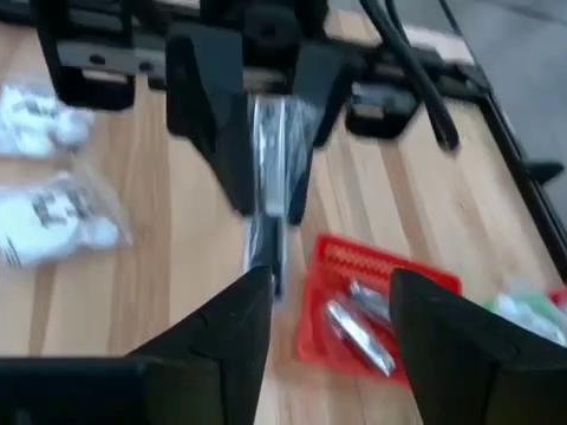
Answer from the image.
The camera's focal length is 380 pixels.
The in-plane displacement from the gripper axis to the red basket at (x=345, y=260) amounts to 1.5 inches to the right and 4.5 inches down.
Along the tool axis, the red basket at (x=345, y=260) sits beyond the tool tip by 9.2 inches.
